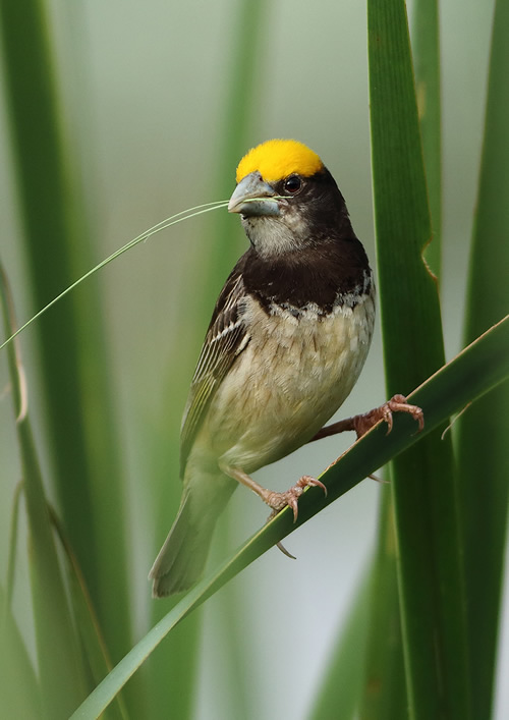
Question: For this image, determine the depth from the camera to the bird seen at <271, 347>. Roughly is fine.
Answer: Approximately 33cm

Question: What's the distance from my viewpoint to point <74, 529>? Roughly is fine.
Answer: Approximately 28cm

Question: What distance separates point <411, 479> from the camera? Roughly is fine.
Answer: Approximately 26cm

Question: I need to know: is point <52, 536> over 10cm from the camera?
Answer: Yes

